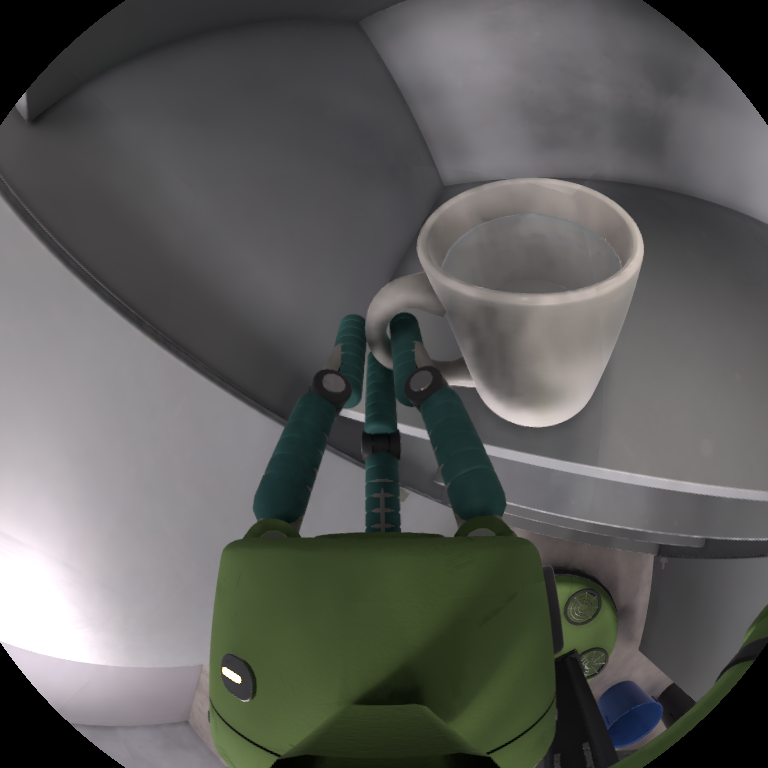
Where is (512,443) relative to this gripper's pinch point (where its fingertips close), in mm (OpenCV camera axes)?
(82, 53, 29)

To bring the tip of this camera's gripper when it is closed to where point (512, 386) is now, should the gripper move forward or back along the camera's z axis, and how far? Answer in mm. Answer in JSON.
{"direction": "back", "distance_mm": 30}

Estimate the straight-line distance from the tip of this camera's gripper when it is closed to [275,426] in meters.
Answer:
0.102

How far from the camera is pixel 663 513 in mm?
269

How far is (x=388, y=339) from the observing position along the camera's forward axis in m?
0.122

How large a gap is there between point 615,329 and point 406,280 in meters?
0.075

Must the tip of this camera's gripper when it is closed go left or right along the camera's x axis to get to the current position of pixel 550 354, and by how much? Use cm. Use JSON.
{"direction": "right", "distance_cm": 5.2}

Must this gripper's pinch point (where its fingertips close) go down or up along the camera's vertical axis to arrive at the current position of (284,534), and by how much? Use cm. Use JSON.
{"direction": "down", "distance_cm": 4.9}

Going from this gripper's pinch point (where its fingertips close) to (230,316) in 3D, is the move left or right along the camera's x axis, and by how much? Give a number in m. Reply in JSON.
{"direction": "left", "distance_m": 0.098}

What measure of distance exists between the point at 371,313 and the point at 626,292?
87mm

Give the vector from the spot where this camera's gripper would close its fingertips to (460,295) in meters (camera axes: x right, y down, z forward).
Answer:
(0.023, -0.008, -0.057)

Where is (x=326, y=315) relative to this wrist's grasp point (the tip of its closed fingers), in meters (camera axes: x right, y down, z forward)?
(-0.047, -0.043, 0.103)

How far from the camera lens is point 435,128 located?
0.291 metres

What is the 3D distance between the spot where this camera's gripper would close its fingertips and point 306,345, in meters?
0.110

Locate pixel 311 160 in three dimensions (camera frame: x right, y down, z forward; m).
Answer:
(-0.062, -0.191, 0.179)

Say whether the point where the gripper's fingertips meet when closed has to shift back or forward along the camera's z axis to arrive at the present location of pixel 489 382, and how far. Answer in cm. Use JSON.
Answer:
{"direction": "back", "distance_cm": 1.8}

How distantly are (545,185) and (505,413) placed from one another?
0.356ft

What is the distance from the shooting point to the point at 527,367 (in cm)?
8.3

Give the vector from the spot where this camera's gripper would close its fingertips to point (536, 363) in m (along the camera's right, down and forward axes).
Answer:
(0.050, 0.009, -0.050)

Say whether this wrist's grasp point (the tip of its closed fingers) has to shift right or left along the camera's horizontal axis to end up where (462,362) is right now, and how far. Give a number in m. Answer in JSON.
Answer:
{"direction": "right", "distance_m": 0.044}
